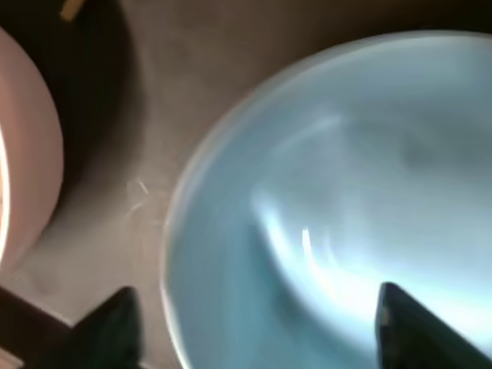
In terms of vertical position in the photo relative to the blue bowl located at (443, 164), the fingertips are further down.
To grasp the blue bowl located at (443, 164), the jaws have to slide right.
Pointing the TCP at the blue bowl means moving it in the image up.
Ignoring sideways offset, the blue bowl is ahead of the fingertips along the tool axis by 1.8 in.
